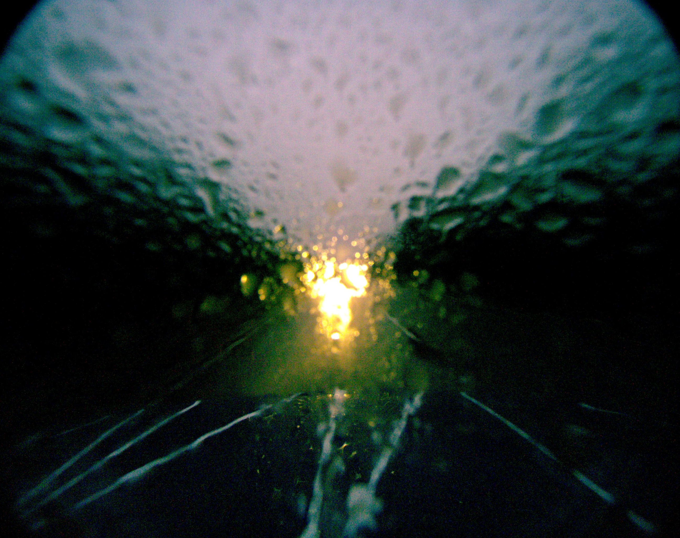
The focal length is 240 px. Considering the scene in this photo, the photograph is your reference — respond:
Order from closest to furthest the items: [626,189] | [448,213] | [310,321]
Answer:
[310,321]
[626,189]
[448,213]

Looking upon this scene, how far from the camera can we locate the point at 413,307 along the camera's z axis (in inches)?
386

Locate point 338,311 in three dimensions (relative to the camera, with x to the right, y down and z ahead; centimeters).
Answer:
(-9, 146, 876)

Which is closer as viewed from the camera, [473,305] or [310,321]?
[310,321]

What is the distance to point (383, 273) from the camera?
51912 mm

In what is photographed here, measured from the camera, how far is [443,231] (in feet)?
78.1

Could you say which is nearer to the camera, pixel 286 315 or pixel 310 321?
pixel 310 321

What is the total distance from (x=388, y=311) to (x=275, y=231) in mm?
41546

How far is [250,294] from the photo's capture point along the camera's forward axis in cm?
1921

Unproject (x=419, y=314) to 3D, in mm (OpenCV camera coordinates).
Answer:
(2801, 1513, 8551)

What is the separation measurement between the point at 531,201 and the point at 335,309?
13761mm

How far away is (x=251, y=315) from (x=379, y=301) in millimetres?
6022

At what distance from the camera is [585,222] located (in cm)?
979

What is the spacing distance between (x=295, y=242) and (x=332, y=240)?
4693 cm

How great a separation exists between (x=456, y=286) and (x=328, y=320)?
1338 cm

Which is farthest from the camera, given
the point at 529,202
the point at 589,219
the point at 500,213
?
the point at 500,213

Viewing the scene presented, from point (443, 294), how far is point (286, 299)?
9.14 meters

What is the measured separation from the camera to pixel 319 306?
10.6 metres

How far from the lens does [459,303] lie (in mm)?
10486

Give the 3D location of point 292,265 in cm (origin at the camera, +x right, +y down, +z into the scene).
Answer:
(-784, -106, 3869)

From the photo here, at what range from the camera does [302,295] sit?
16.3 m

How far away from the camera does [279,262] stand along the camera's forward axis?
3162cm
